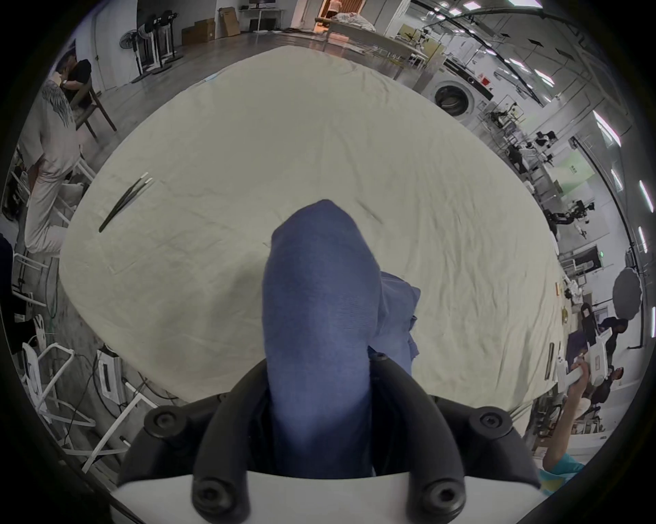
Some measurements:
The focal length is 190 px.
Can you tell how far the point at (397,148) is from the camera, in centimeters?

The depth is 34.8 cm.

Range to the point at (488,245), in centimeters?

Close to 35.6 cm.

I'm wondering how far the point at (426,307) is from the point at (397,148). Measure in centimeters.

Roughly 32.1 cm in a straight line.

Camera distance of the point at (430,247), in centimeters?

Looks like 29.0 cm.

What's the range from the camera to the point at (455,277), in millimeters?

Maybe 290 mm.

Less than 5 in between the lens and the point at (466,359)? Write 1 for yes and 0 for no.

0

